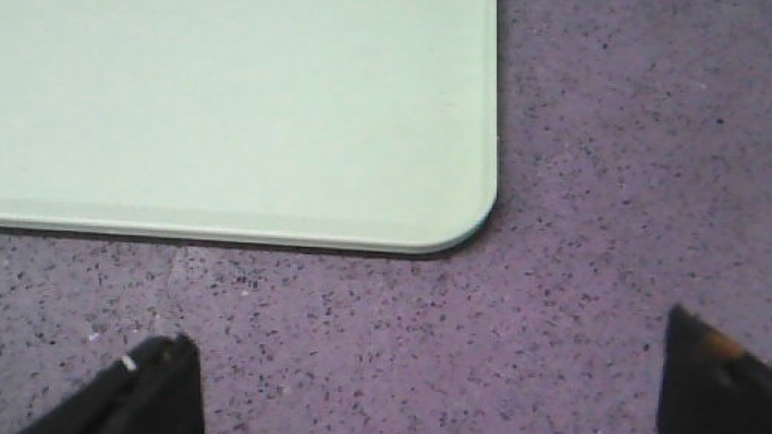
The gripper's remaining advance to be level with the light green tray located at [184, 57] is 0.271m.
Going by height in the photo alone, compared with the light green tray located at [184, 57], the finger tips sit lower.
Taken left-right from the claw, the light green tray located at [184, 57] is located 0.119m to the left.
